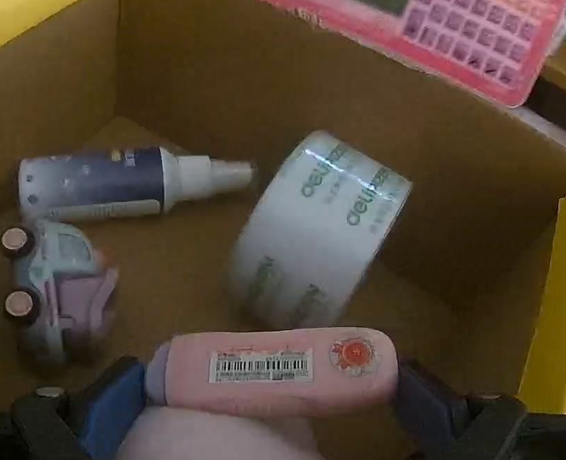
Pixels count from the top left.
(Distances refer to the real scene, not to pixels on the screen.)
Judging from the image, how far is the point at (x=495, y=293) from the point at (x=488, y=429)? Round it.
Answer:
6 inches
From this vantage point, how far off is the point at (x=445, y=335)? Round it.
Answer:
10 inches
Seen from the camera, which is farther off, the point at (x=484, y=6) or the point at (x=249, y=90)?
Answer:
The point at (x=484, y=6)
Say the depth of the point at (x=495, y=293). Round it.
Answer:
9 inches
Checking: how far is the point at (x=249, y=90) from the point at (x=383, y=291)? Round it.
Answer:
5 inches
